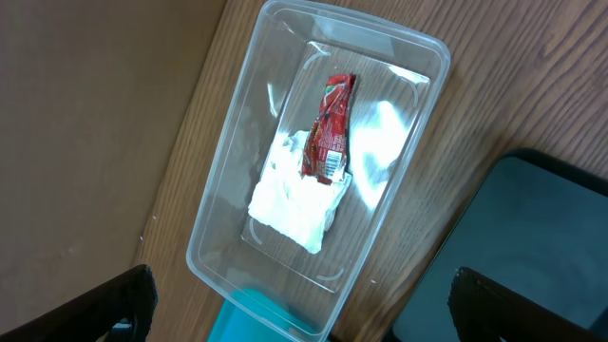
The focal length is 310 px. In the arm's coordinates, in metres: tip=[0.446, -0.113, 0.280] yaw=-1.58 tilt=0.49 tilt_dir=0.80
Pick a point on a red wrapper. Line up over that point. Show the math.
Red wrapper: at (324, 161)
Where the gripper would land: (391, 178)
Gap right in the picture: about -0.072 m
Gap up in the picture: about 0.020 m
Picture right, in the arm's axes = (cos(yaw), sin(yaw)) = (cos(-1.58), sin(-1.58)) = (-0.009, -1.000)
Picture up, in the arm's axes = (-sin(yaw), cos(yaw)) = (1.000, -0.009)
Move = gap right * picture right + gap up * picture up = -0.072 * (-0.009, -1.000) + 0.020 * (1.000, -0.009) = (0.021, 0.072) m
Goal = tip + move = (0.446, -0.113) + (0.021, 0.072) = (0.467, -0.041) m
Length of the move = sqrt(0.021^2 + 0.072^2) = 0.075 m
Lined up before moving (within 0.02 m)? 0.075 >= 0.02, so no
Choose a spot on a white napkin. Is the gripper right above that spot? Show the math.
White napkin: at (294, 202)
Where the gripper would land: (391, 178)
Gap right in the picture: about -0.115 m
Gap up in the picture: about -0.034 m
Picture right, in the arm's axes = (cos(yaw), sin(yaw)) = (cos(-1.58), sin(-1.58)) = (-0.009, -1.000)
Picture up, in the arm's axes = (-sin(yaw), cos(yaw)) = (1.000, -0.009)
Move = gap right * picture right + gap up * picture up = -0.115 * (-0.009, -1.000) + (-0.034) * (1.000, -0.009) = (-0.033, 0.115) m
Goal = tip + move = (0.446, -0.113) + (-0.033, 0.115) = (0.413, 0.002) m
Length of the move = sqrt((-0.033)^2 + 0.115^2) = 0.120 m
Lined up (within 0.02 m)? 0.120 >= 0.02, so no
